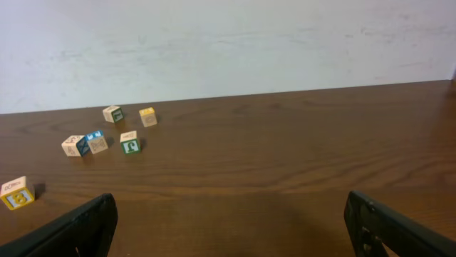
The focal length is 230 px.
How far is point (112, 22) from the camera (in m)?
0.525
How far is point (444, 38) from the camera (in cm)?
54.3
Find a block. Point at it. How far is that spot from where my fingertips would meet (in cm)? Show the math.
Where the fingertips would meet: pixel (225, 212), depth: about 9.5 cm
Block: pixel (18, 191), depth: about 32.6 cm
Forward = object depth - fingertip depth = 32.6 - 9.5 = 23.1 cm
Right of the fingertips: about -29.6 cm
Down from the fingertips: about 5.6 cm
Straight-line distance = sqrt(forward^2 + right^2 + down^2) = sqrt(23.1^2 + (-29.6)^2 + 5.6^2) = 38.0 cm
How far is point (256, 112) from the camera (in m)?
0.526
